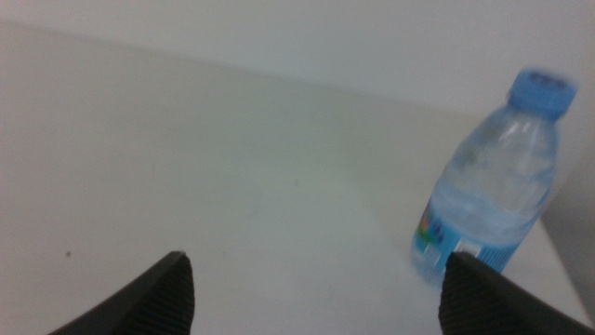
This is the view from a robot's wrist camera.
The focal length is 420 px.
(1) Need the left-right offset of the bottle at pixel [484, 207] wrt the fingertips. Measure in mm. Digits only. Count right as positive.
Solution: +105
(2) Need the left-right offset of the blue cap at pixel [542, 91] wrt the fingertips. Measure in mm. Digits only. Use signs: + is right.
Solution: +117
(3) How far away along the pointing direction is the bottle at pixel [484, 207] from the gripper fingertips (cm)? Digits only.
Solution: 12.8
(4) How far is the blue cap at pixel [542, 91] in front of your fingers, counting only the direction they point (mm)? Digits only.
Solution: 114
